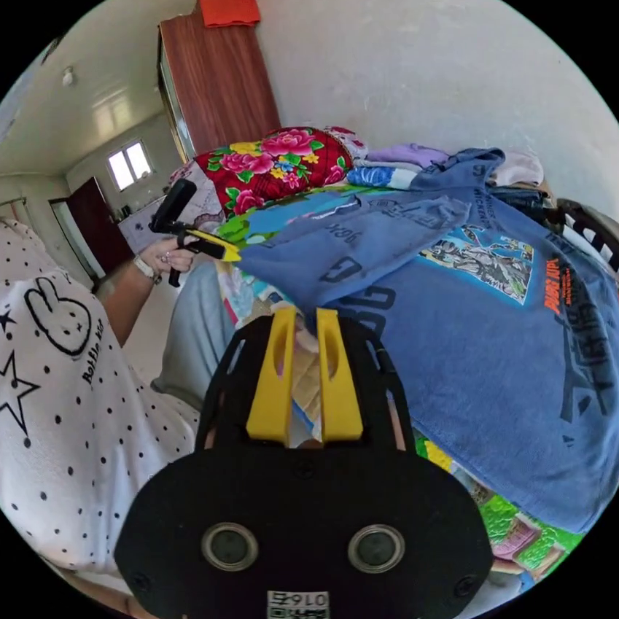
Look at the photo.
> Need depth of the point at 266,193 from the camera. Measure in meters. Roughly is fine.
0.66 meters
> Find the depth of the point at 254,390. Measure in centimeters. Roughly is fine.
7 centimeters
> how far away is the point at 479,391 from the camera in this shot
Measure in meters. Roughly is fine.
0.12 meters
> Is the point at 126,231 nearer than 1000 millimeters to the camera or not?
no
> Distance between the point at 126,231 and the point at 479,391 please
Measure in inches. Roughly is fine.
175 inches
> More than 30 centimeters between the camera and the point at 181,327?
yes
